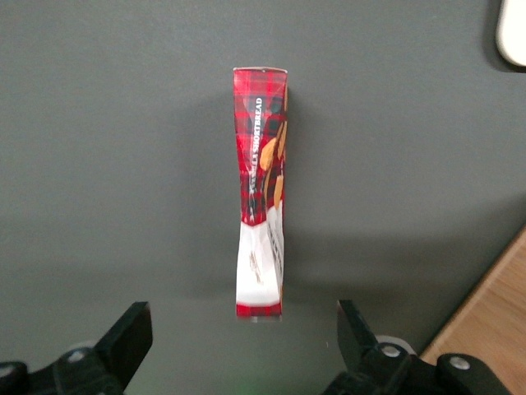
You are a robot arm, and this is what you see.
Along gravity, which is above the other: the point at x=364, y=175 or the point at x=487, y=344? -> The point at x=487, y=344
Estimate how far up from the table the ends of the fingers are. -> 205 mm
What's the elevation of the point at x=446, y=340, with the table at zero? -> 25 mm
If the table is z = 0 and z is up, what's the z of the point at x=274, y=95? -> 105 mm
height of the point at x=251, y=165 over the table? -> 113 mm
